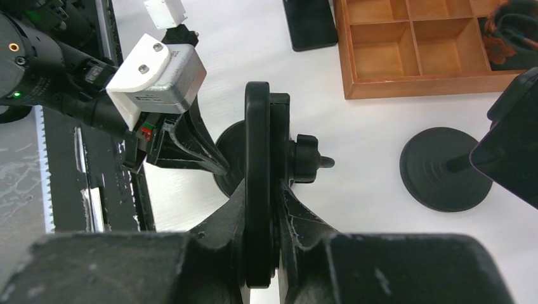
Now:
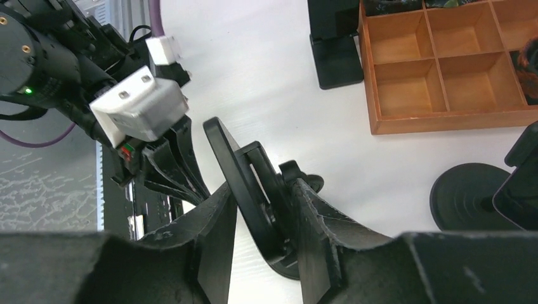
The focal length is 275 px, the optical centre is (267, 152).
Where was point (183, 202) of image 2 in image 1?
[146, 172]
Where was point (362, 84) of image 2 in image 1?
[336, 47]
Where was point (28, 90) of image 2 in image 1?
moved
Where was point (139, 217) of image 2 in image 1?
[95, 190]
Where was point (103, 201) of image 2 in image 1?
[48, 174]
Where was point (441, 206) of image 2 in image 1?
[411, 168]
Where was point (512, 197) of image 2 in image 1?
[490, 152]
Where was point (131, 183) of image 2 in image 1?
[83, 153]
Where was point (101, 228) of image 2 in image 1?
[48, 204]
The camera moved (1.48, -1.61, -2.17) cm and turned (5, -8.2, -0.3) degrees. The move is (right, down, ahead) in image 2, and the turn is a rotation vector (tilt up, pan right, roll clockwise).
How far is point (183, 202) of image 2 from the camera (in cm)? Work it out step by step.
Match in image 1: (146, 172)
Lens distortion: small
Without the rotation = (146, 172) rotated by (-5, 8.2, 0.3) degrees = (189, 194)
Disparity in y = 194 − 202 = -8 px, too small to triangulate
Depth by eye ≈ 42.4 cm
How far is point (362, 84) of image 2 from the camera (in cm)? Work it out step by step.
Match in image 1: (336, 47)
Lens distortion: small
Without the rotation = (336, 47) rotated by (-5, 8.2, 0.3) degrees = (377, 70)
Disparity in x = 377 − 362 = 15 px
Pixels from centre = 377 − 267 = 110 px
Depth = (focal length × move right − pixels from centre × move ahead) / disparity = (275 × 1.48 − 110 × (-2.17)) / 15 = (407 − (-238.7)) / 15 = 645.7 / 15 = 43.0 cm
